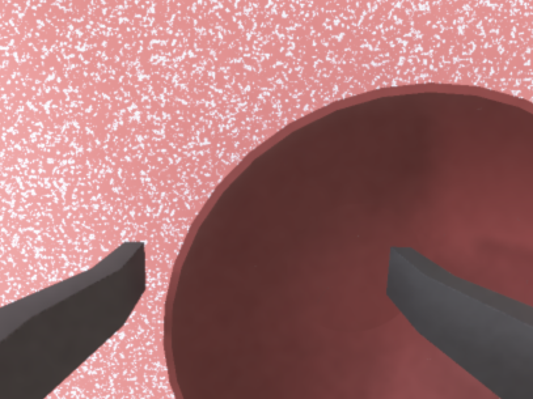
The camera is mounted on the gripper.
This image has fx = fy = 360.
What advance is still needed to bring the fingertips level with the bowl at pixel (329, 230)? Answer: 3.8cm
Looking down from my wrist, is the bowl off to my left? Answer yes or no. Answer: no
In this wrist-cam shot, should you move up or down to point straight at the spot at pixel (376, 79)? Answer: up
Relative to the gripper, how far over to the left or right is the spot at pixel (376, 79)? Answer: right by 5.6cm
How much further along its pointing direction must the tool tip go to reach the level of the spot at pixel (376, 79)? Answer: 4.2cm
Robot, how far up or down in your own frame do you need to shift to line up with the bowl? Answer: up by 0.5cm
